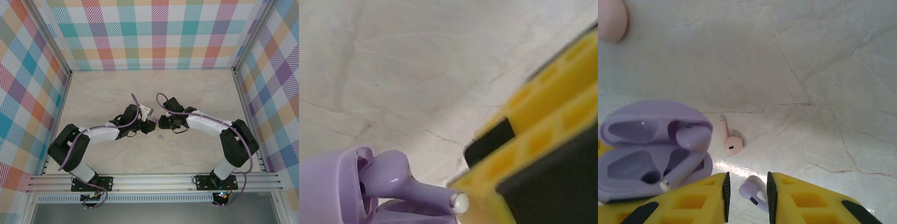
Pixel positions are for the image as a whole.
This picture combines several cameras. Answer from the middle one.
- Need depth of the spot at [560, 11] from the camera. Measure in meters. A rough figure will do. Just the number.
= 0.32
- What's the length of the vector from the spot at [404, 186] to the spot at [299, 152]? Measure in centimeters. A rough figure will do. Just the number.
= 9
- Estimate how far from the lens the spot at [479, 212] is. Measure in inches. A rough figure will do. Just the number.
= 4
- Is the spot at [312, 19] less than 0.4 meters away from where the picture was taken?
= Yep
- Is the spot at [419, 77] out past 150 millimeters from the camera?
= Yep
